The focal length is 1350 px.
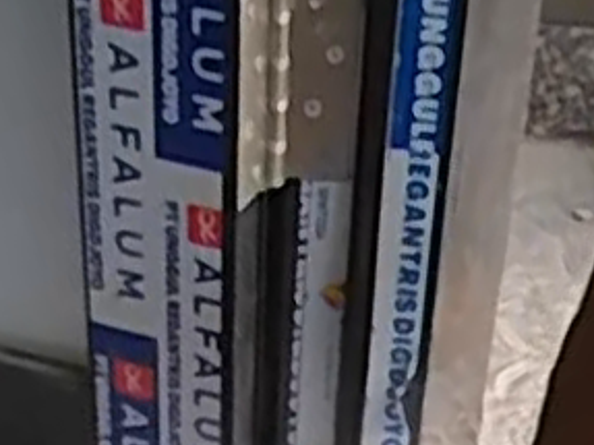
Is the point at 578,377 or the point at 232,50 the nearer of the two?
the point at 578,377

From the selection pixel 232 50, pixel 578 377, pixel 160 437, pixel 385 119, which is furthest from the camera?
pixel 160 437

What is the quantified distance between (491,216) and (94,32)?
23.0 cm

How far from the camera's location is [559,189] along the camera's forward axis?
4.567 ft

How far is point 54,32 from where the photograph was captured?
97.3cm

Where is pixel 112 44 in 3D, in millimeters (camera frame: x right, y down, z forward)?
(-78, -75, 575)

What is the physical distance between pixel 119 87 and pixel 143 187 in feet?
0.16

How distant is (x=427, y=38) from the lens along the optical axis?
59.5cm

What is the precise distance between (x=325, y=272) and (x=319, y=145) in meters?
0.07

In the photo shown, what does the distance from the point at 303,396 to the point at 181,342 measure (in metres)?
0.09

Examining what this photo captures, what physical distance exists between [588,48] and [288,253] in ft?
2.62

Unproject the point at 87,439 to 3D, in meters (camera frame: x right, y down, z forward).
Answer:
(-0.109, 0.113, 0.704)

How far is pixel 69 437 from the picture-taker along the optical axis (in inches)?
27.94

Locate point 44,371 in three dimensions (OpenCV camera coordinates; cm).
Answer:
(-13.0, 7.7, 69.8)

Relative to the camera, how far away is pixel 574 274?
4.110 feet

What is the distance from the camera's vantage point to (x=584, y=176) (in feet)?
4.61

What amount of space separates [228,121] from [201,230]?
61mm

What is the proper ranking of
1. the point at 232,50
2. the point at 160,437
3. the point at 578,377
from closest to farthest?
the point at 578,377 < the point at 232,50 < the point at 160,437

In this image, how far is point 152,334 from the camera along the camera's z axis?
0.65 m

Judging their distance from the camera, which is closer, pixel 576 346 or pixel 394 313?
pixel 576 346

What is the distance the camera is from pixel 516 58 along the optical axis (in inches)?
25.30

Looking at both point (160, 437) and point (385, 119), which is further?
point (160, 437)

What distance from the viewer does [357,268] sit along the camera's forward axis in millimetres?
661
